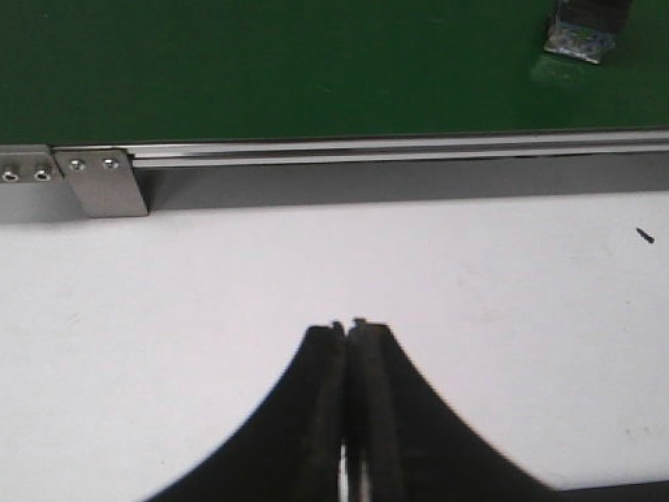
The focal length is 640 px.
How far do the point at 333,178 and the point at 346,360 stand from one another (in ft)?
0.94

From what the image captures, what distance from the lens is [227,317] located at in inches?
13.79

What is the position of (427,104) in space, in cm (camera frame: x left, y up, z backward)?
(-5.0, 7.8, -33.7)

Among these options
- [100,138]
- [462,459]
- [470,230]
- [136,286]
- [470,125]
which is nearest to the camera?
[462,459]

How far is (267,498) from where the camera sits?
6.6cm

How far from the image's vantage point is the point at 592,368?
0.35m

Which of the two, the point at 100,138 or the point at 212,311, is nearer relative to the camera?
the point at 100,138

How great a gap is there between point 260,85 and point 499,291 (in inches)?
6.97

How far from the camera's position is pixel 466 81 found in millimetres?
346

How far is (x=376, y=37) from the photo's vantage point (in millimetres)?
354

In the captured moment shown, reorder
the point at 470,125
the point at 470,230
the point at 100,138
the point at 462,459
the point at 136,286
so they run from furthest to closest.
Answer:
1. the point at 470,230
2. the point at 136,286
3. the point at 470,125
4. the point at 100,138
5. the point at 462,459

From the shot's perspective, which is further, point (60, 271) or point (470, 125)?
point (60, 271)

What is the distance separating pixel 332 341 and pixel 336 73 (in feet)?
0.83

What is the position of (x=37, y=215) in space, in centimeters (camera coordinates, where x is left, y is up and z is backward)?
(16.8, 2.1, -36.7)

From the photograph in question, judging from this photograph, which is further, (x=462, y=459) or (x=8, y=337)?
(x=8, y=337)

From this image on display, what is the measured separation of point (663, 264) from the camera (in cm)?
38.2

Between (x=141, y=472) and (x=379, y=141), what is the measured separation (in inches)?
7.86

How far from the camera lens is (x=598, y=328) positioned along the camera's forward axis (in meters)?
0.36

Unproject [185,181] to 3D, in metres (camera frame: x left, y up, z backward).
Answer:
(0.089, 0.042, -0.383)

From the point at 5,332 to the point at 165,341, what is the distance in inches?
3.20

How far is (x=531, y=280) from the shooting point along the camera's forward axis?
0.37 metres

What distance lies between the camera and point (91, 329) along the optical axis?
0.34 meters
